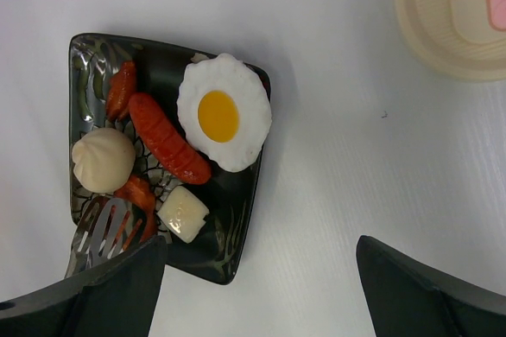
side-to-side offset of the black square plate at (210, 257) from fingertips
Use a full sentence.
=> The side-to-side move that centers the gripper on the black square plate at (210, 257) is 0.047 m to the left.
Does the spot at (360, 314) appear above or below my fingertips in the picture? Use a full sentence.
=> The spot at (360, 314) appears below the fingertips in the picture.
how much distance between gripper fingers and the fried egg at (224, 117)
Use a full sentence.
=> From the end effector fingertips to the fried egg at (224, 117) it is 0.139 m.
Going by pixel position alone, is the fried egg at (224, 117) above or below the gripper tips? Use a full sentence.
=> In the picture, the fried egg at (224, 117) is above the gripper tips.
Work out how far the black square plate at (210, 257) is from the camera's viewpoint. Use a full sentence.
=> The depth of the black square plate at (210, 257) is 0.310 m.
